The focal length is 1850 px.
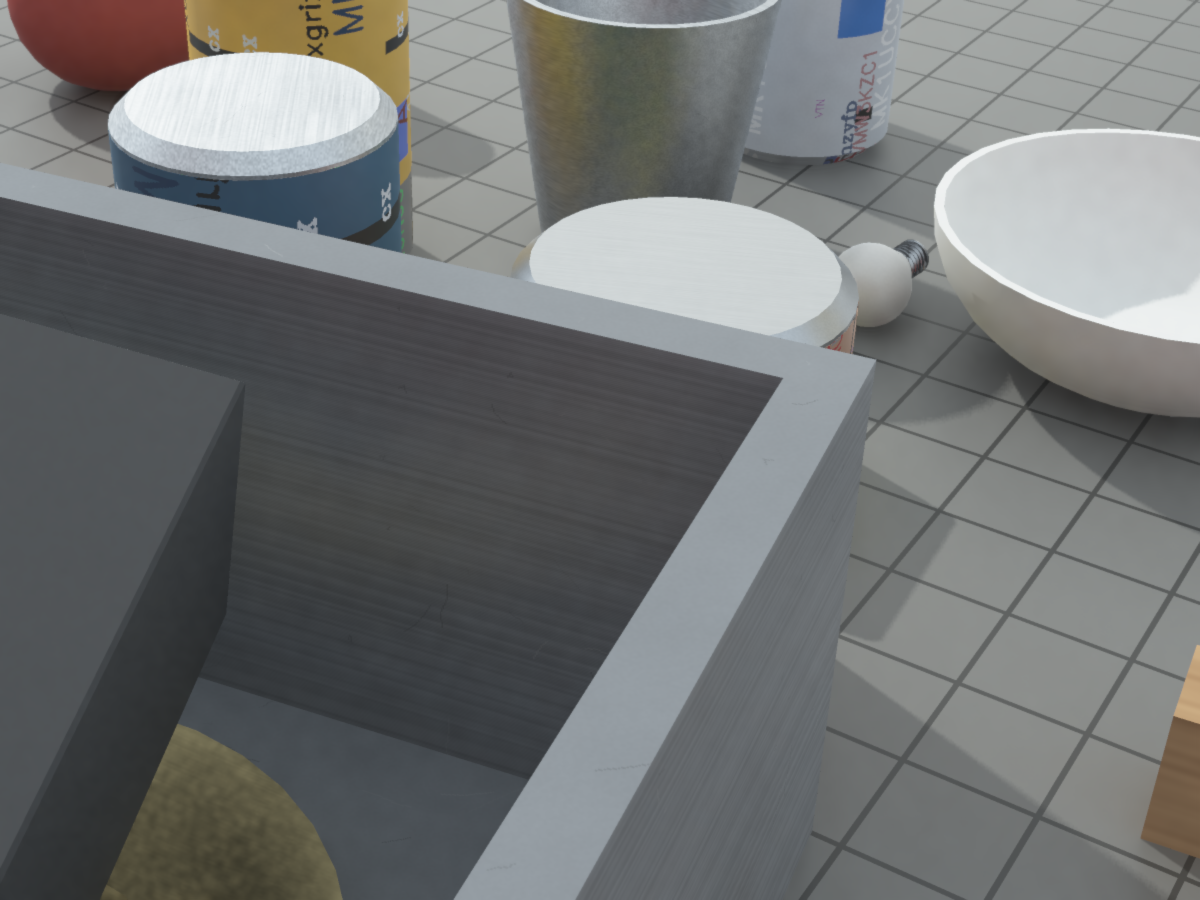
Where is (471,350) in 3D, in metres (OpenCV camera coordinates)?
(-0.025, -0.019, 0.359)

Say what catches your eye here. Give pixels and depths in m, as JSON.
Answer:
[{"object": "bulb", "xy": [884, 278], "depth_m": 0.580}]

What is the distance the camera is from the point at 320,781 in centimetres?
41.1

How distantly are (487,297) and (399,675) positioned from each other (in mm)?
100

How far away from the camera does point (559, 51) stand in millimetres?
580

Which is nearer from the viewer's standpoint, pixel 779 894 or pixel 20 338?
pixel 20 338

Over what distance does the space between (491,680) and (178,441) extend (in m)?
0.108

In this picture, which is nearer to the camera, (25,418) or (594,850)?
(594,850)

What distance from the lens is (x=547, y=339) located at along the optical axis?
1.150 ft

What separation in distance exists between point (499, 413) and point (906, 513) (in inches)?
7.16

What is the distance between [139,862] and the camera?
1.242 feet

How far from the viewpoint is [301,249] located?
0.370 meters

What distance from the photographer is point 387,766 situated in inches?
16.35

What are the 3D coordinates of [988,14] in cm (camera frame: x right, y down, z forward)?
(17.7, -19.9, 84.6)

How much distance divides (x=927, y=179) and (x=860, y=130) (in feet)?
0.102

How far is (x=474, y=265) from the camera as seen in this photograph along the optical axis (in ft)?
2.046

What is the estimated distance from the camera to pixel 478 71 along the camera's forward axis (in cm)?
76.7

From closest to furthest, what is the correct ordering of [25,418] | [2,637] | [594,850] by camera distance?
[594,850] → [2,637] → [25,418]
